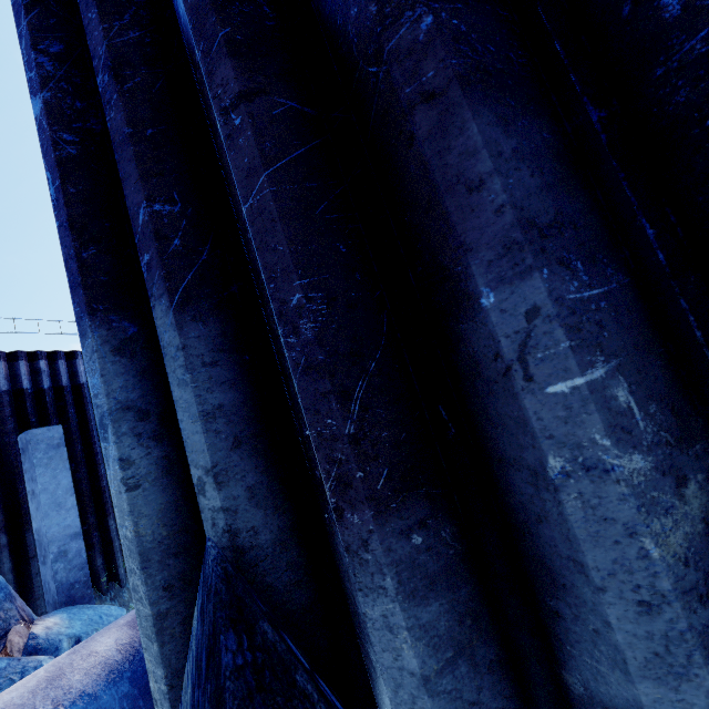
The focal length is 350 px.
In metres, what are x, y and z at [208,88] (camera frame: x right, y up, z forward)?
(-0.43, 0.79, 1.05)

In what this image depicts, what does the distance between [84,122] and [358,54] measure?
1438 millimetres

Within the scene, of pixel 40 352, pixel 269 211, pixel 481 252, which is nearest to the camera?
pixel 481 252

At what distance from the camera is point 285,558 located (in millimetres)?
1067

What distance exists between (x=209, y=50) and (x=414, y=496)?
1.38 meters

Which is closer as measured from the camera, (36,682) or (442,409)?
(442,409)

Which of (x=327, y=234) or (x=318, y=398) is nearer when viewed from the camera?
(x=318, y=398)

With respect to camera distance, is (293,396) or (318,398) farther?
(293,396)

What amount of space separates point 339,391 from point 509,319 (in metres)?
0.41

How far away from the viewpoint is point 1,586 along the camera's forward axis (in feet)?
18.1

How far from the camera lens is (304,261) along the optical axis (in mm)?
923

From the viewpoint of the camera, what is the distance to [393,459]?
0.86m

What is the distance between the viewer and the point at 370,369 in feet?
2.94

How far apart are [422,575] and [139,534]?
1068 mm

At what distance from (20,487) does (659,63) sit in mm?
14354

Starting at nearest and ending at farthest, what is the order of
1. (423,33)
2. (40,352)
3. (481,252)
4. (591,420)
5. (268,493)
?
(591,420) < (481,252) < (423,33) < (268,493) < (40,352)

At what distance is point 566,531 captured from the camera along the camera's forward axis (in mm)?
643

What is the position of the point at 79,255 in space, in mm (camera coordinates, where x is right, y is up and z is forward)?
(-1135, 409, 1462)

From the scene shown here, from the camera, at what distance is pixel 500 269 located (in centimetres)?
67

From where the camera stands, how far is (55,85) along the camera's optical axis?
5.25 ft

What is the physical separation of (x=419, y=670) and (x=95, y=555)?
14.1 m

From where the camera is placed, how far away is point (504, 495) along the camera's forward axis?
2.56ft

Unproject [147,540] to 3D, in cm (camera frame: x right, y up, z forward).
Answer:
(-75, -68, 129)
